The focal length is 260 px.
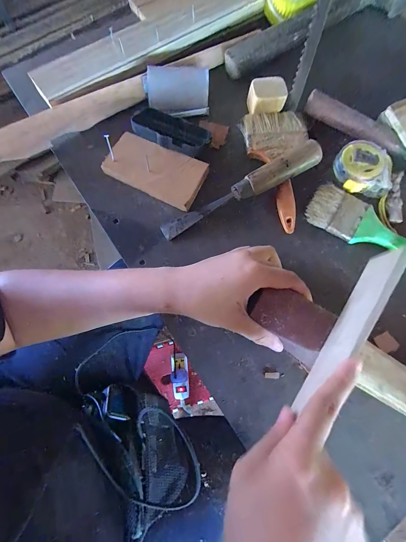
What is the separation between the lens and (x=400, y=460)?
0.271 m

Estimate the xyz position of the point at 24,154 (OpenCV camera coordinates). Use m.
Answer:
(-0.255, -0.166, 0.372)

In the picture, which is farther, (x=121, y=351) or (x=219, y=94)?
(x=121, y=351)

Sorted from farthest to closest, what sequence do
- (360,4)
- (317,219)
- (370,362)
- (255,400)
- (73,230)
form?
1. (73,230)
2. (360,4)
3. (317,219)
4. (255,400)
5. (370,362)

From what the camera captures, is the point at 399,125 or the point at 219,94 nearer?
the point at 399,125

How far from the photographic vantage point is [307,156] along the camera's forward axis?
0.328 meters

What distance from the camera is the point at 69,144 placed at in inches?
15.14

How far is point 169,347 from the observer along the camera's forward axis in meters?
0.837

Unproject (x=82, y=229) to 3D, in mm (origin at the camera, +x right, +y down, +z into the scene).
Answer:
(-502, -173, 1088)

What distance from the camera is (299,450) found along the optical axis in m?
0.172

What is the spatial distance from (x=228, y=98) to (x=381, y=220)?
1.015 feet

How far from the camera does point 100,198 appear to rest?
36.1 cm

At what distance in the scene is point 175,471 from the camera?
0.413m

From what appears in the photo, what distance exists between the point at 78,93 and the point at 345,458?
1.839 feet

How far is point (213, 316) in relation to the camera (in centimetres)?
27.2

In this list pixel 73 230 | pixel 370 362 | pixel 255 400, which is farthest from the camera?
pixel 73 230

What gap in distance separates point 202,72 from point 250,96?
3.07 inches

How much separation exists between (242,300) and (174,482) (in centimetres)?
34.1

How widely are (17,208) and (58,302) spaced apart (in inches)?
46.40

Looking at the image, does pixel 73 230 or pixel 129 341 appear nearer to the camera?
pixel 129 341

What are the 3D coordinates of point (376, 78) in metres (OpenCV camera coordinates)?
(0.353, -0.391, 0.529)

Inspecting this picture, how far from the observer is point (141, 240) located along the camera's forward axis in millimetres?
343
